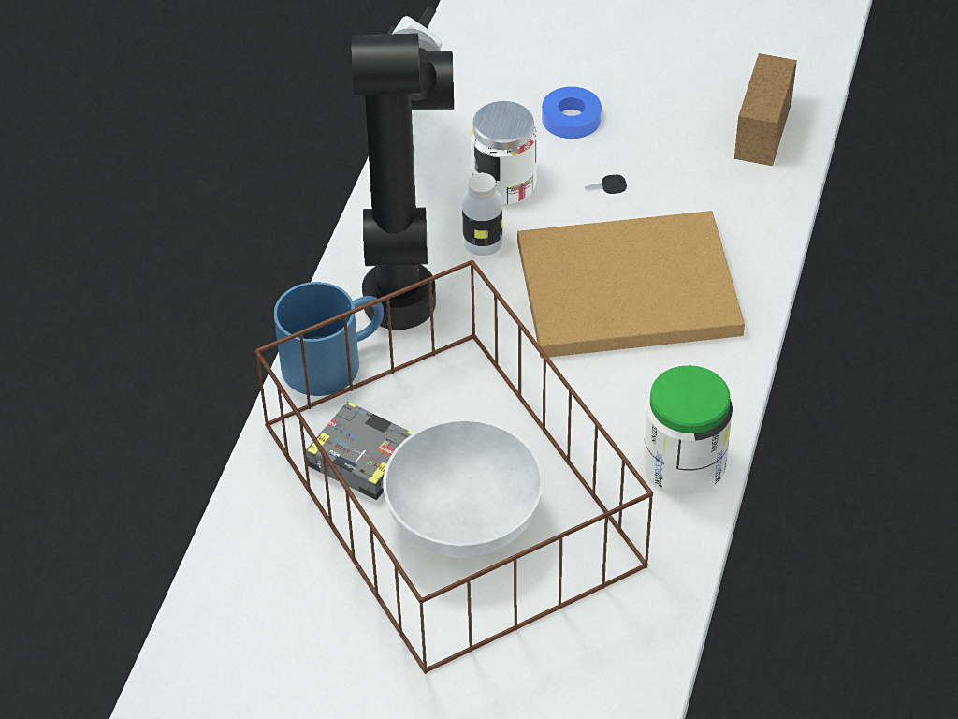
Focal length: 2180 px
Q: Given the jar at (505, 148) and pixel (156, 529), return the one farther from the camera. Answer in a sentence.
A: Between pixel (156, 529) and the jar at (505, 148), the one that lies farther from the camera is pixel (156, 529).
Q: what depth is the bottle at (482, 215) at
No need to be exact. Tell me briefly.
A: The depth at the bottle at (482, 215) is 2.4 m.
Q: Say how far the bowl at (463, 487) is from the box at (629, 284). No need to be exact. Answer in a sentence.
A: The Euclidean distance from the bowl at (463, 487) to the box at (629, 284) measures 0.3 m.
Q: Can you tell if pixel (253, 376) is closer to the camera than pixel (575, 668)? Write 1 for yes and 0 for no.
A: 0
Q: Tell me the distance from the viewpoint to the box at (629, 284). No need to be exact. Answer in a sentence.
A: Measured from the camera, the box at (629, 284) is 2.4 m away.
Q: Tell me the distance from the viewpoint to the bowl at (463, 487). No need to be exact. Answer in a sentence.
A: In camera coordinates, the bowl at (463, 487) has a depth of 2.2 m.
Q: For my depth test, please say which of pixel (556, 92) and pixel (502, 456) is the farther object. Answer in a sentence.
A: Of pixel (556, 92) and pixel (502, 456), the one farther from the camera is pixel (556, 92).
